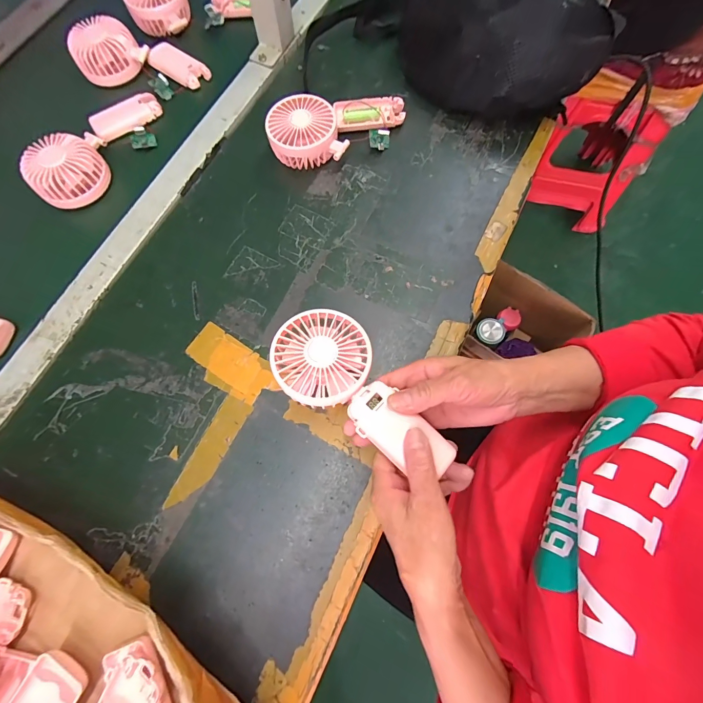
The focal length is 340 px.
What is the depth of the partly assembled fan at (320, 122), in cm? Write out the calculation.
Edges: (264, 122), (403, 122)
Real size ≈ 18.2 cm
Size in the image = 403 - 264 = 139 px
Distance = focal length * real size / size in the image = 340 * 18.2 / 139 = 44.5 cm
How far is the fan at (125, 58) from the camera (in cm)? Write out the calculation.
Edges: (70, 29), (197, 89)
Real size ≈ 19.4 cm
Size in the image = sqrt((197 - 70)^2 + (89 - 29)^2) = 140 px
Distance = focal length * real size / size in the image = 340 * 19.4 / 140 = 47.1 cm
